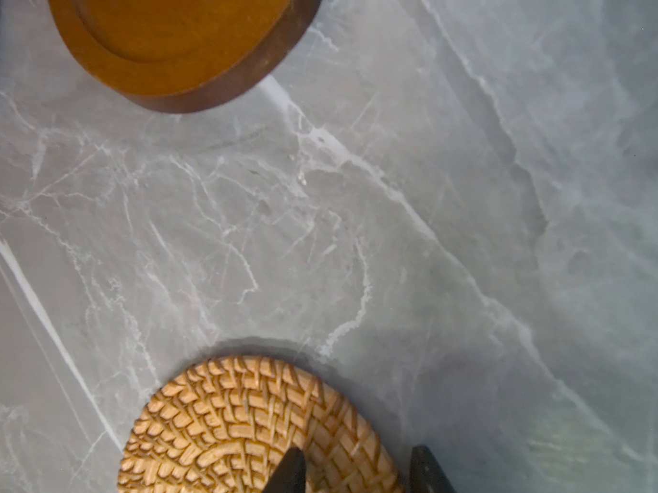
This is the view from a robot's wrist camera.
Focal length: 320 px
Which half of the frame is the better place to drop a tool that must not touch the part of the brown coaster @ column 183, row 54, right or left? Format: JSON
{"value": "right"}
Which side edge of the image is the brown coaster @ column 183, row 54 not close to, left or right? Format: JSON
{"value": "right"}
